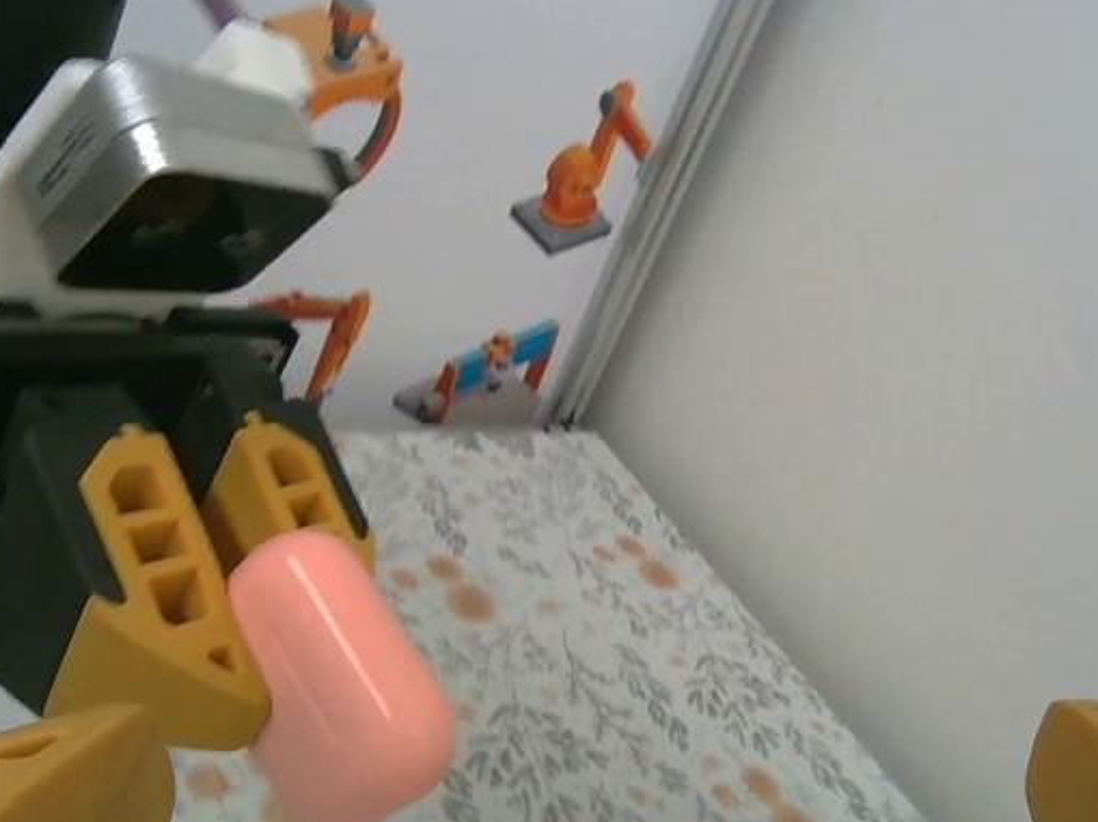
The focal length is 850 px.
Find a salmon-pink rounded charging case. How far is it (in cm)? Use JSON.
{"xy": [357, 743], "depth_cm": 16.0}
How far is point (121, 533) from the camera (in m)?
0.159
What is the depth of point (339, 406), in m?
0.881
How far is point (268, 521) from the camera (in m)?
0.188
